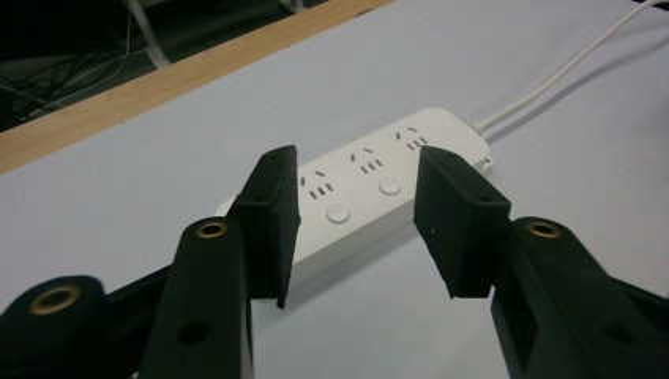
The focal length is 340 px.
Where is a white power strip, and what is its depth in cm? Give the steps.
Location: (355, 185)
Opposite edges: (349, 144), (396, 228)
Size in pixels = sqrt((396 - 349)^2 + (228 - 144)^2) = 96 px
Actual size: about 7.3 cm
Depth = focal length * actual size / size in pixels = 340 * 7.3 / 96 = 25.9 cm
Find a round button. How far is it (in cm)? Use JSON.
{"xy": [338, 210], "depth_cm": 22.6}
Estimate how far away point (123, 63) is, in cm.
154.7
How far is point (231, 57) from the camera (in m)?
0.44
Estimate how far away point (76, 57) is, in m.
1.60
